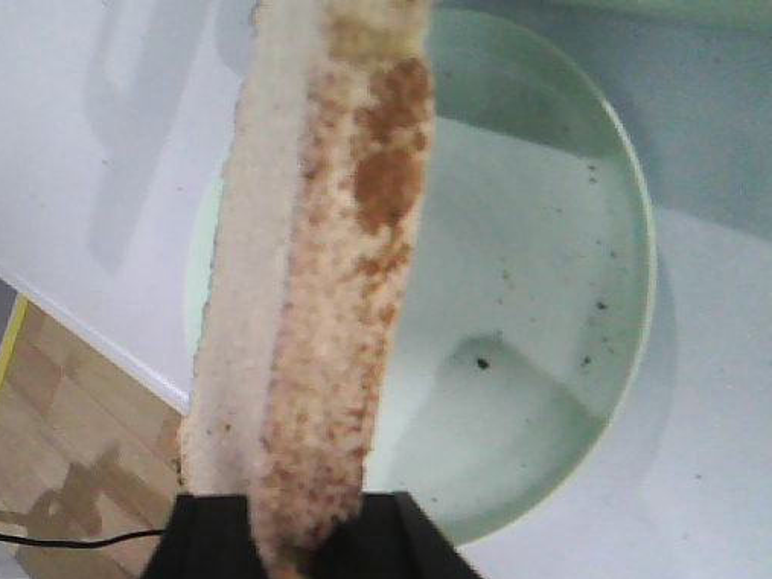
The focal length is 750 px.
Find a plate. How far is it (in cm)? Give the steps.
Position in the image: (519, 339)
Endpoints: (488, 532), (557, 51)
Span in the image = sqrt((557 - 488)^2 + (532 - 51)^2) = 486 px
True span: about 14.5 cm
Depth = focal length * true span / span in the image = 750 * 14.5 / 486 = 22.4 cm
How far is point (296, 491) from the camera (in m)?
0.107
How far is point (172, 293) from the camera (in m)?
0.351
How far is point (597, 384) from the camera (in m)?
0.222
